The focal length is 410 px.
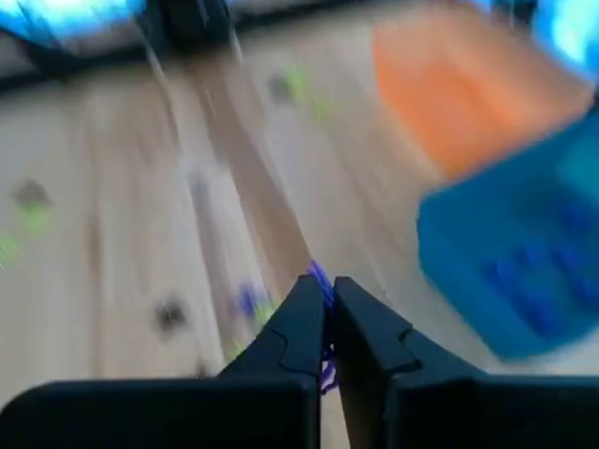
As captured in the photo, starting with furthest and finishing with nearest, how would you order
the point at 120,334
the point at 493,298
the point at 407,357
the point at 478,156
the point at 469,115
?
1. the point at 469,115
2. the point at 478,156
3. the point at 120,334
4. the point at 493,298
5. the point at 407,357

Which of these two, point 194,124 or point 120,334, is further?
point 194,124

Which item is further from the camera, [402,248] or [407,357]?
[402,248]

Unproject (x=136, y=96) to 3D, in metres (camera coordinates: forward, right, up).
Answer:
(0.497, -0.202, 0.159)

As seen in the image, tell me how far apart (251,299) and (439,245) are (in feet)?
0.49

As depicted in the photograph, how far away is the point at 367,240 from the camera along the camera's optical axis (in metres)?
0.35

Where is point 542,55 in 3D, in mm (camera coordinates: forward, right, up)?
(380, 228, 159)

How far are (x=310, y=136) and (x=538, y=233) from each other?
9.12 inches

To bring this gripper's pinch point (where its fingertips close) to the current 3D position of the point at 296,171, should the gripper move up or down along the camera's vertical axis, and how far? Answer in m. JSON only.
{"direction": "up", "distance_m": 0.071}

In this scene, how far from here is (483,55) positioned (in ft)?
1.47

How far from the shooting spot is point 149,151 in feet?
1.43

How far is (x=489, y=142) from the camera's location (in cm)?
40.2

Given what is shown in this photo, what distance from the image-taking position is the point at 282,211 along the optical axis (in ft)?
1.22

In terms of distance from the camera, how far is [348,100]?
18.11 inches

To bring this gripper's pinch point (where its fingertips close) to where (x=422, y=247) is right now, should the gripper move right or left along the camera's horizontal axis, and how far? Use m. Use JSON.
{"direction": "right", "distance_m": 0.084}

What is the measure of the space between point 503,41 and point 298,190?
0.875 ft

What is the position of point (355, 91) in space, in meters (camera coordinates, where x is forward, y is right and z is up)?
(0.468, 0.064, 0.154)

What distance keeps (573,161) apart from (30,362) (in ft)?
1.56

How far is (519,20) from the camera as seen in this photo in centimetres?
51.4

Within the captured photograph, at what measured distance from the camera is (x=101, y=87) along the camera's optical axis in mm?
516

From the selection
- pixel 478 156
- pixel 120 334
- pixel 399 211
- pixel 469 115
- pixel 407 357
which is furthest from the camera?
pixel 469 115

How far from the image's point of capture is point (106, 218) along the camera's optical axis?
0.39 m

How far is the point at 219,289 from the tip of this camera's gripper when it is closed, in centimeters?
23.6

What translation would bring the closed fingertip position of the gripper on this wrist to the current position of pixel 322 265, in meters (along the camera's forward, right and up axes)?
(0.227, 0.010, -0.015)

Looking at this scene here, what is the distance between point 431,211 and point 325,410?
17.2cm

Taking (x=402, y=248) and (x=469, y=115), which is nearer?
(x=402, y=248)

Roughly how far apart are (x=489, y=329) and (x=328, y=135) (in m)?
0.25
